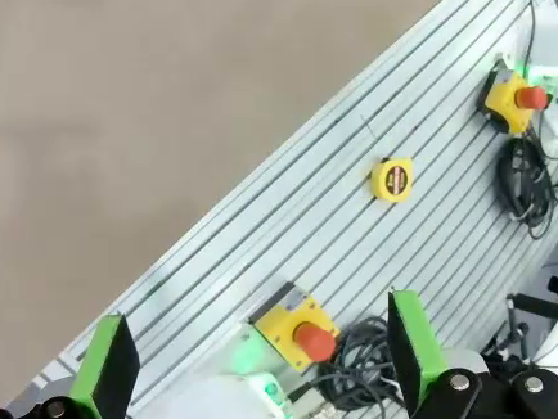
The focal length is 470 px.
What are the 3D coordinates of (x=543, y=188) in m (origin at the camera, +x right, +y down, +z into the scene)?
(0.482, -0.033, 0.761)

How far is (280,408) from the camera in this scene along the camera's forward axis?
0.54m

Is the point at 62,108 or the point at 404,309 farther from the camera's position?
the point at 62,108

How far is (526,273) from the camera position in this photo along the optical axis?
33.02 inches

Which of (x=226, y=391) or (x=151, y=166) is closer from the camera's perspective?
(x=151, y=166)

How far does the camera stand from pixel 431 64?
649mm

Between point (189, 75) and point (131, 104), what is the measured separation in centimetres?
5.4

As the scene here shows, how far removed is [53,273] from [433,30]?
603 mm

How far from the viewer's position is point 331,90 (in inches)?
16.77

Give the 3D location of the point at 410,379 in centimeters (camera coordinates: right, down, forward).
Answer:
(3.6, 4.6, 11.8)

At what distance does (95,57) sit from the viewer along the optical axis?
330 mm

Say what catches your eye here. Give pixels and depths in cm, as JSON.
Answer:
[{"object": "red-button stop box", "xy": [297, 333], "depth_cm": 53.5}, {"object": "yellow tape measure", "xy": [392, 180], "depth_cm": 62.1}]

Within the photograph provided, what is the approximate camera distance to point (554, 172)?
807 millimetres

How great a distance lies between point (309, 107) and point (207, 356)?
33.4 centimetres

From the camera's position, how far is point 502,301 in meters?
0.82

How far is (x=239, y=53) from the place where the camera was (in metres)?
0.38

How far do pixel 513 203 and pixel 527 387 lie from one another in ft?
2.35

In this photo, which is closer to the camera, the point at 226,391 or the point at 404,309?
the point at 404,309
